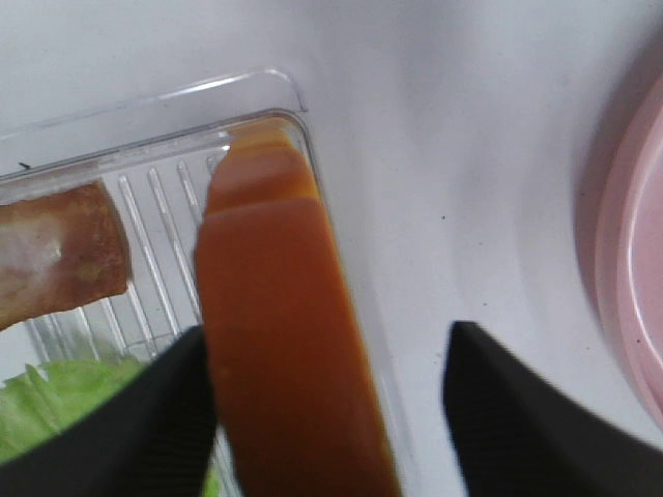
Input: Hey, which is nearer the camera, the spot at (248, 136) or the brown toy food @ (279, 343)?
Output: brown toy food @ (279, 343)
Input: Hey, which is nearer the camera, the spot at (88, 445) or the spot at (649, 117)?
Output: spot at (88, 445)
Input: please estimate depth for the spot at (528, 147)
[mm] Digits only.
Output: 195
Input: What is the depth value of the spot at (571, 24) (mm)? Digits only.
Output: 187
